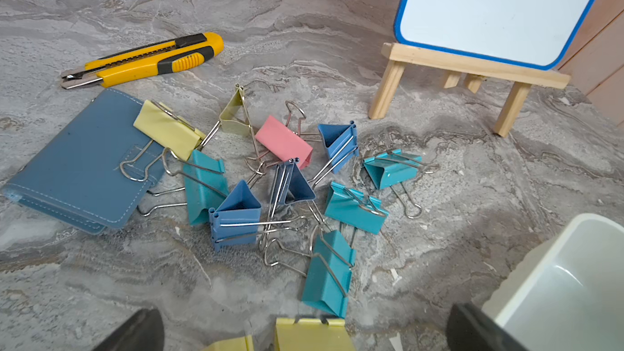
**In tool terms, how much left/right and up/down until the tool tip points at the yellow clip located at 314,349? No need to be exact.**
1 centimetre to the right, 11 centimetres down

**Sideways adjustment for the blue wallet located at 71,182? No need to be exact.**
16 centimetres to the left

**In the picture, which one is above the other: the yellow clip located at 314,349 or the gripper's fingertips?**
the gripper's fingertips

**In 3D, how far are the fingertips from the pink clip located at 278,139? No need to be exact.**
about 19 centimetres

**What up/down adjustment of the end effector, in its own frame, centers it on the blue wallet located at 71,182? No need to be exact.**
3 centimetres down

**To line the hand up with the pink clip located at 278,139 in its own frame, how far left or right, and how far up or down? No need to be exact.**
2 centimetres to the left, 3 centimetres down

